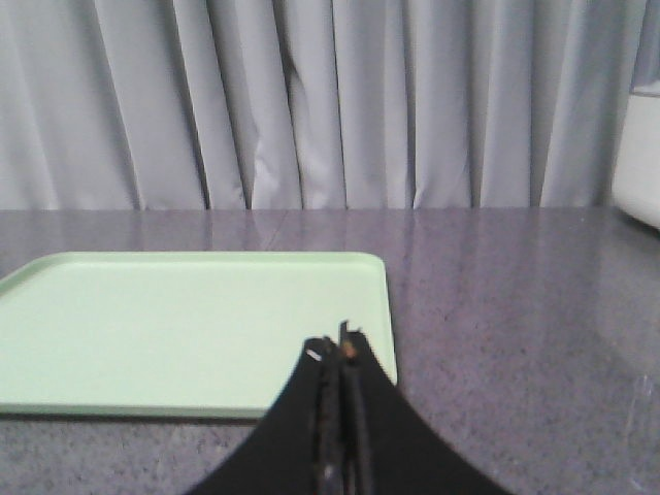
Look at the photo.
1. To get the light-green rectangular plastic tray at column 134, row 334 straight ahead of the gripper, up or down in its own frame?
Down
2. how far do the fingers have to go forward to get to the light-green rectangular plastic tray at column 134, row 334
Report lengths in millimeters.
Approx. 259 millimeters
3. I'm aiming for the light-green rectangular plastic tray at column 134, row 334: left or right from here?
Left
